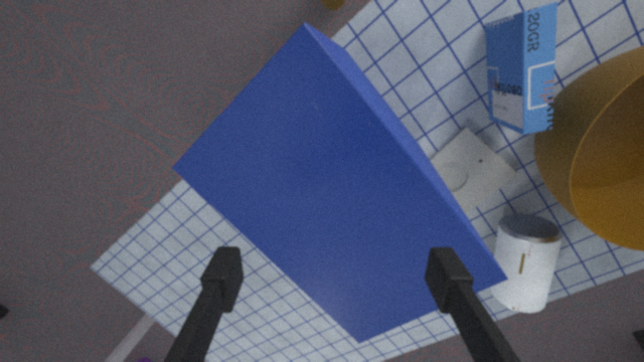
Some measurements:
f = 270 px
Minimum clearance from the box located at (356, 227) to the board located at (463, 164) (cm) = 2.3
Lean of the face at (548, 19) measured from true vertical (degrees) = 90
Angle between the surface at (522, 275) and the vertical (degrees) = 64
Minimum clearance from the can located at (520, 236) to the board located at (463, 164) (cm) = 3.5
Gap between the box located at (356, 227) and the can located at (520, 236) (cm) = 14.9
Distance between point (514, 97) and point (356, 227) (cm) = 23.7
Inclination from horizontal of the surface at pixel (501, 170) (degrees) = 0
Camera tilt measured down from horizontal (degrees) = 65
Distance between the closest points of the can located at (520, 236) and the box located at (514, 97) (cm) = 13.6
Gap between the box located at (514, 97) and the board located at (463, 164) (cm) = 2.3
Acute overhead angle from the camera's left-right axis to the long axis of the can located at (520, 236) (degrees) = 82
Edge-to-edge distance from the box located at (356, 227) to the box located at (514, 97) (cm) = 8.6
